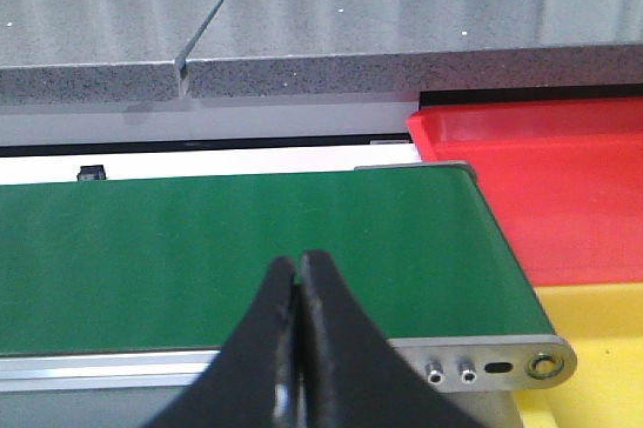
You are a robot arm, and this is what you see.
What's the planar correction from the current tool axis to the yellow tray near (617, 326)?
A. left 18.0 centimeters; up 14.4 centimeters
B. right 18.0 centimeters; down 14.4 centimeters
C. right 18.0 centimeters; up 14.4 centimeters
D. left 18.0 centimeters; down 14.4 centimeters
B
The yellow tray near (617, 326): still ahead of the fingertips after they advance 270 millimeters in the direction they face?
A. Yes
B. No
B
